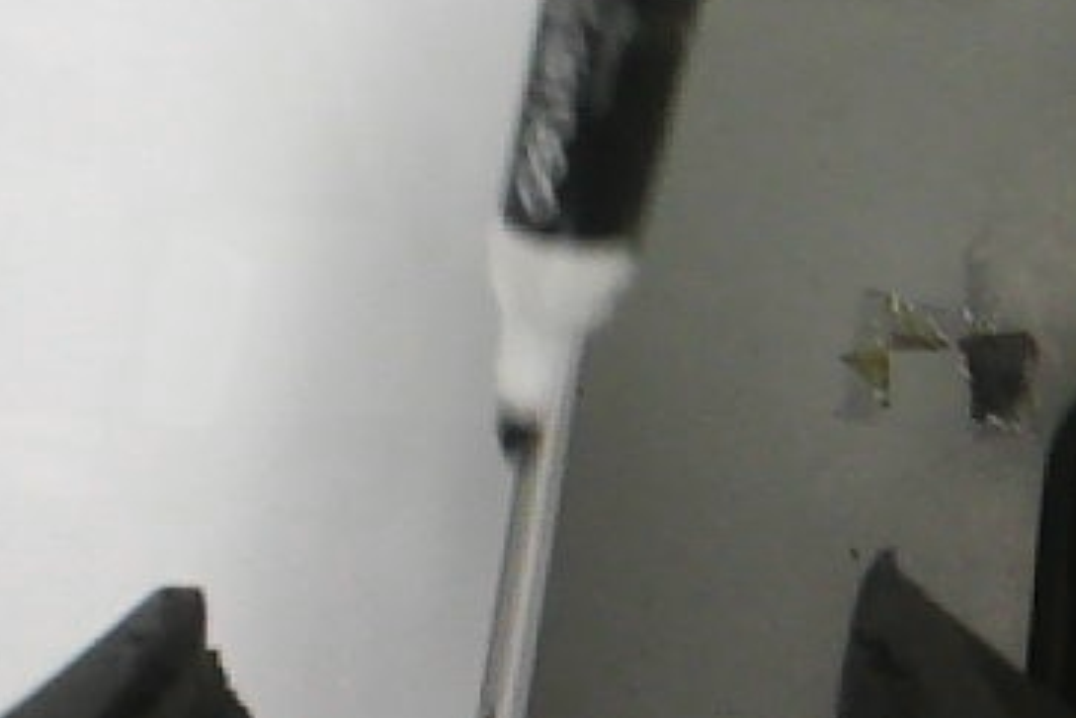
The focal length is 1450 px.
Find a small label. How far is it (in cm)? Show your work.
Position in the image: (609, 51)
Opposite edges: (524, 95), (664, 122)
Span in the image = √((664 - 524)² + (122 - 95)²) = 143 px
Physical span ≈ 1.3 cm
Depth = focal length · physical span / span in the image = 1450 · 1.3 / 143 = 13.2 cm
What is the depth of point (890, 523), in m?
1.066
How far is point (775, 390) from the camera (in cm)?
109.9
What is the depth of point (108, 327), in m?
0.329
